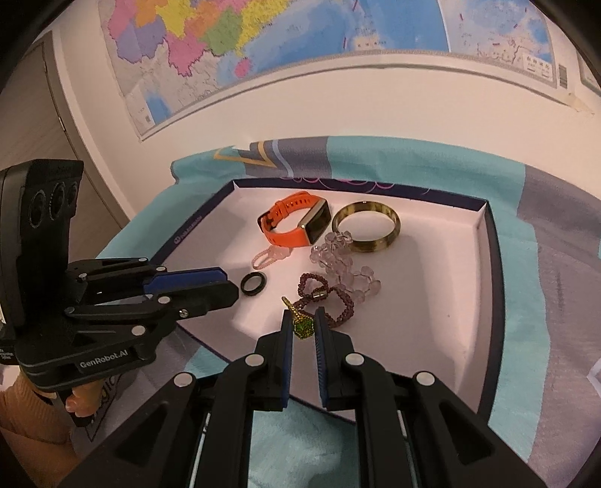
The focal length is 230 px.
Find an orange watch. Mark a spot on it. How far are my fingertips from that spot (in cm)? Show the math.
Where the fingertips would meet: pixel (303, 322), depth ~ 12.9 cm
Orange watch: pixel (311, 226), depth ~ 19.6 cm
Forward = object depth - fingertip depth = 19.6 - 12.9 = 6.7 cm
Right of the fingertips ~ 0.7 cm
Down from the fingertips ~ -6.5 cm
Total distance = sqrt(forward**2 + right**2 + down**2) = sqrt(6.7**2 + 0.7**2 + (-6.5)**2) = 9.4 cm
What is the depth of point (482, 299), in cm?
12.5
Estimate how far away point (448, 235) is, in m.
0.172
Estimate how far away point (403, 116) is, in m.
0.211
